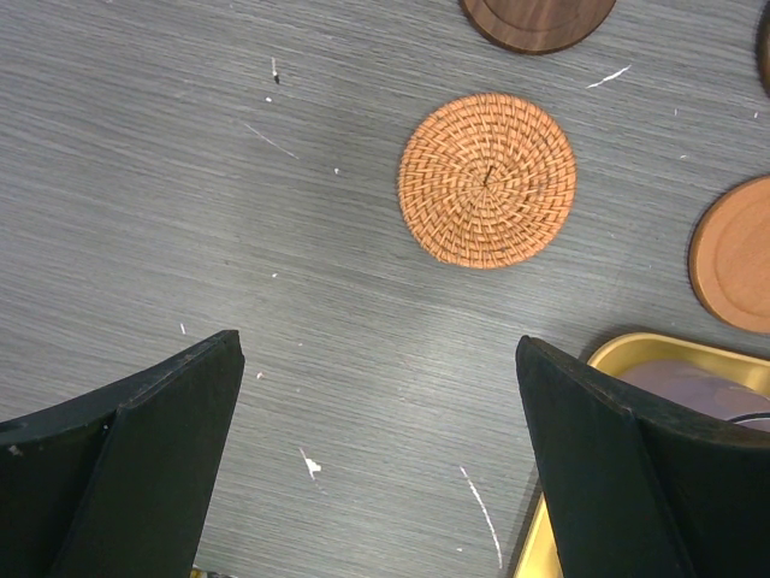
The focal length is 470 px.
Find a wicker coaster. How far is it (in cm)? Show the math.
Pixel: (487, 165)
Opposite edges: (398, 181), (575, 181)
Size in the image = 575 - 398 = 177 px
Physical size: about 9.8 cm
Depth = focal length * physical size / size in the image = 470 * 9.8 / 177 = 26.0 cm
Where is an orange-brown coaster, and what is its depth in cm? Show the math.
Pixel: (730, 241)
Opposite edges: (729, 193), (729, 323)
Size in the image = 323 - 193 = 130 px
Physical size: about 7.4 cm
Depth = focal length * physical size / size in the image = 470 * 7.4 / 130 = 26.8 cm
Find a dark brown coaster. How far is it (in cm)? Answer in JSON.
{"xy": [533, 27], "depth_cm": 24.9}
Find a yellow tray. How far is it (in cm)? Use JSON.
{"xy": [629, 349], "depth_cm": 27.2}
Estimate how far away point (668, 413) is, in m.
0.085
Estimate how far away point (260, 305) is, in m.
0.290
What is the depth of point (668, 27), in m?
0.251
